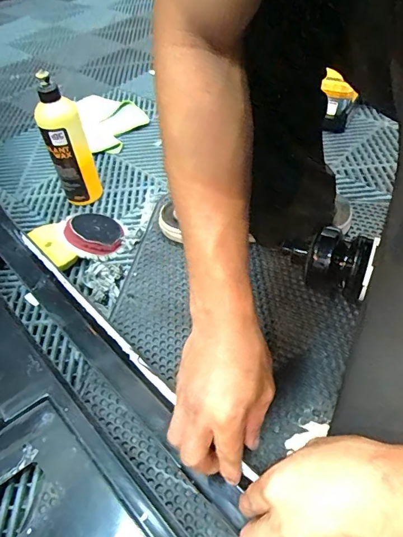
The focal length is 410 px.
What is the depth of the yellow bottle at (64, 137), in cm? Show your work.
Endpoints: (38, 71), (93, 203)
Actual size ≈ 22.7 cm
Apparent size = √((93 − 38)² + (203 − 71)²) = 143 px
Depth = focal length × actual size ÷ apparent size = 410 × 22.7 ÷ 143 = 65.1 cm
